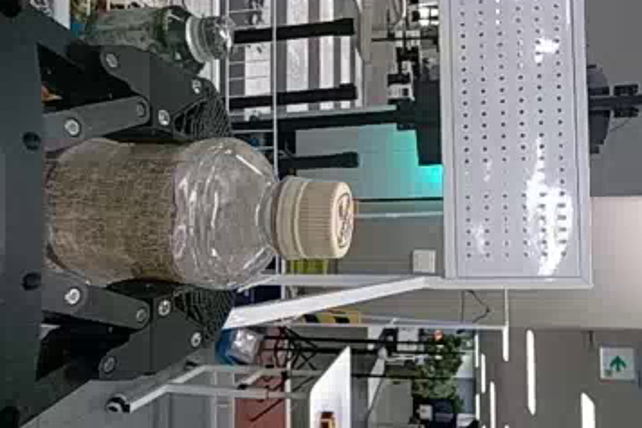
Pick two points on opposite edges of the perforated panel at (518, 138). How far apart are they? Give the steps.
Real size: about 19.1 cm
Endpoints: (444, 138), (586, 138)
Size in pixels = 586 - 444 = 142 px
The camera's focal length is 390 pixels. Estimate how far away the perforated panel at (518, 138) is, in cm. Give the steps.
Depth = focal length * real size / size in pixels = 390 * 19.1 / 142 = 52.5 cm
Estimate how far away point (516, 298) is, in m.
2.070
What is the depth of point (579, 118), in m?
0.526
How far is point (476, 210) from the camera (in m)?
0.531
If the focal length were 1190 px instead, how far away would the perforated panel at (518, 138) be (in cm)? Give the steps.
Depth = focal length * real size / size in pixels = 1190 * 19.1 / 142 = 160.1 cm
